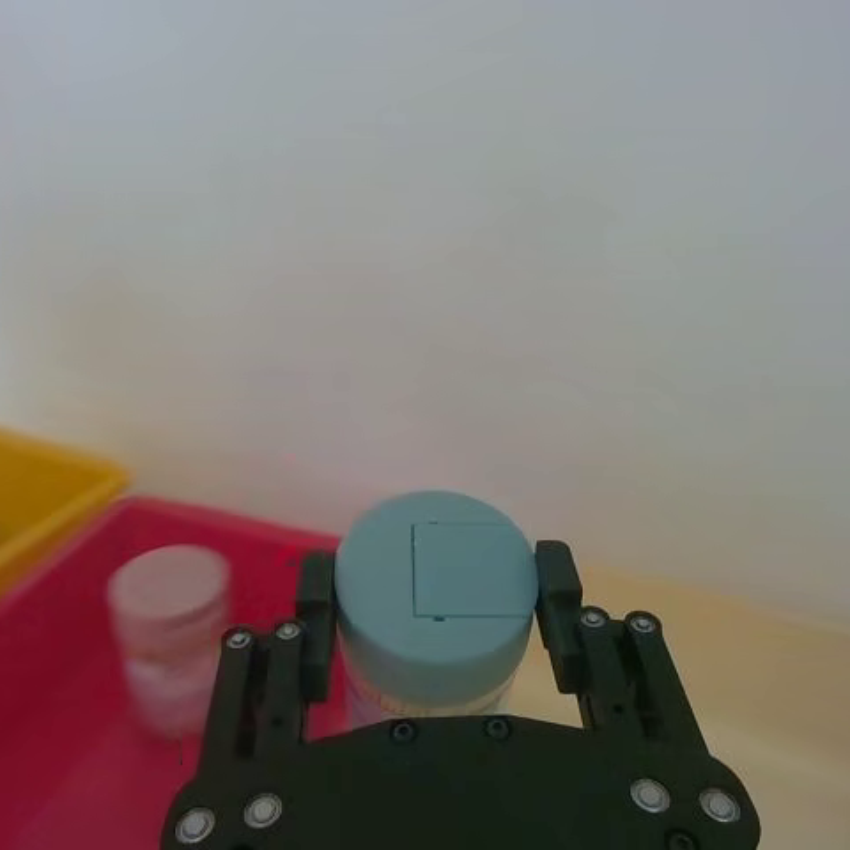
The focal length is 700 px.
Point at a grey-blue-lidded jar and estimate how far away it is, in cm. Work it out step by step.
Pixel: (434, 571)
Opposite edges: (340, 614), (536, 594)
Apparent size = √((536 − 340)² + (614 − 594)²) = 197 px
True size ≈ 4.4 cm
Distance = focal length × true size ÷ apparent size = 700 × 4.4 ÷ 197 = 15.6 cm
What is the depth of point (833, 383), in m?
0.335
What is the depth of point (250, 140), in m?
0.378
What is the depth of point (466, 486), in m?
0.426
